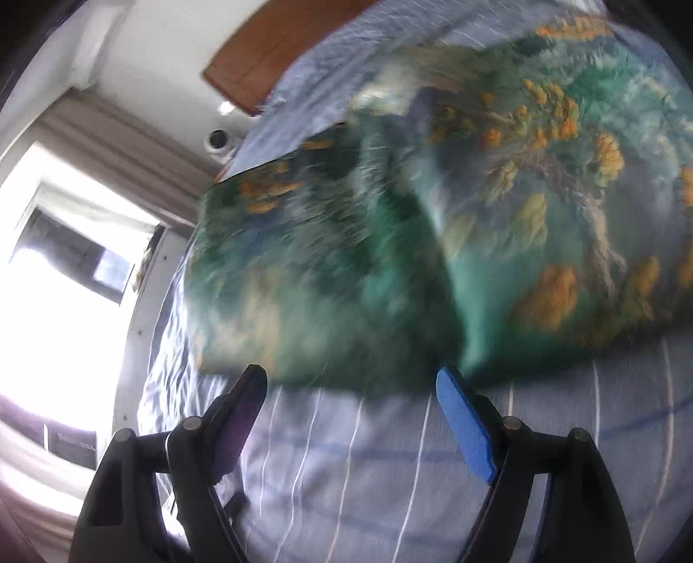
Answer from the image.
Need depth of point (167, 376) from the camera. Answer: The camera sees point (167, 376) at a depth of 0.494 m.
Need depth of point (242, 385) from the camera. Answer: The camera sees point (242, 385) at a depth of 0.091 m.
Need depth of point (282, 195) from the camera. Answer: The camera sees point (282, 195) at a depth of 0.234 m.
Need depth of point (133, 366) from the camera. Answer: The camera sees point (133, 366) at a depth of 1.290 m.
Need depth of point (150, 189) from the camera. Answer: The camera sees point (150, 189) at a depth of 1.473 m.
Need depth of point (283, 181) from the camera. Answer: The camera sees point (283, 181) at a depth of 0.239 m.
